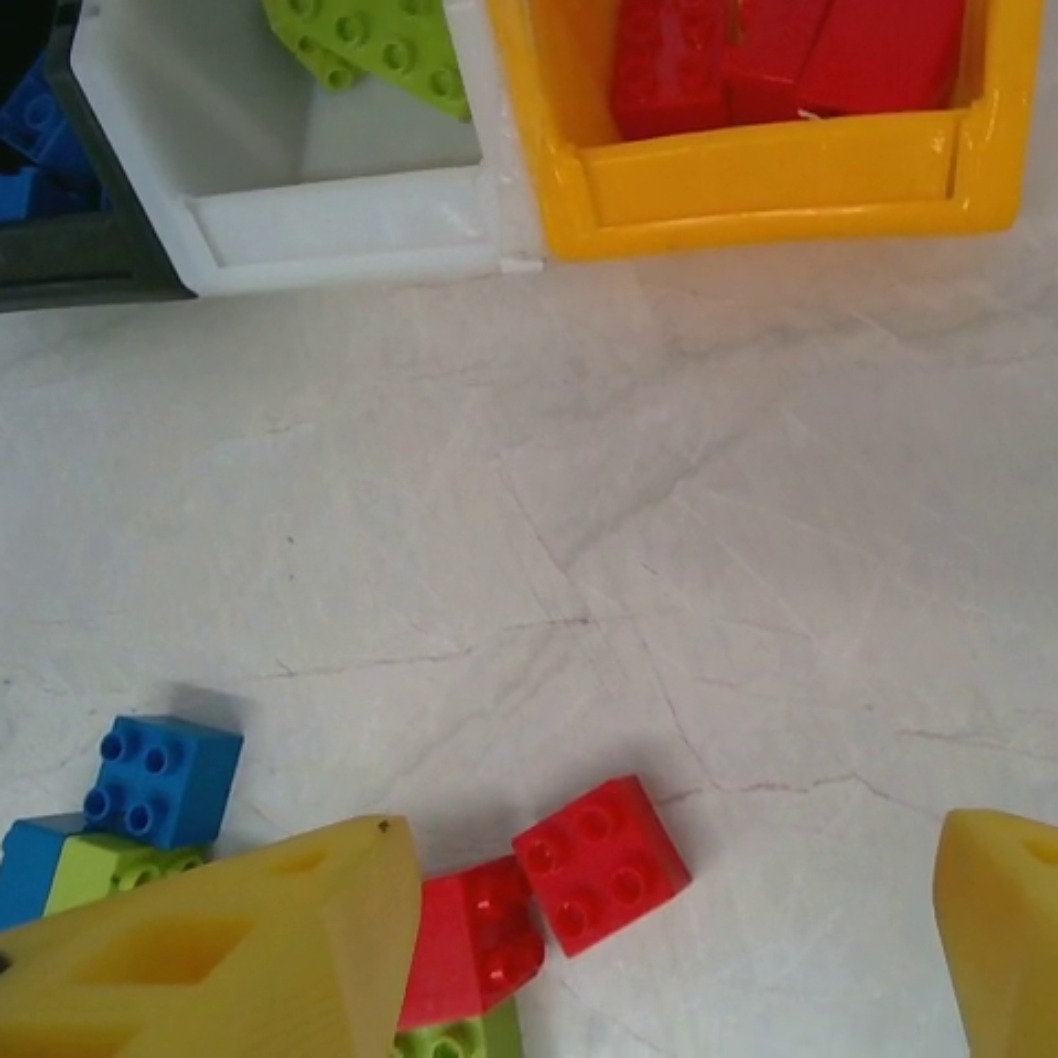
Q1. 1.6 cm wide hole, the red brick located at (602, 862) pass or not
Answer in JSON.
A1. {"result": false}

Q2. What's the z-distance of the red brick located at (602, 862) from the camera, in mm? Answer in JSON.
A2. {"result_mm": 209}

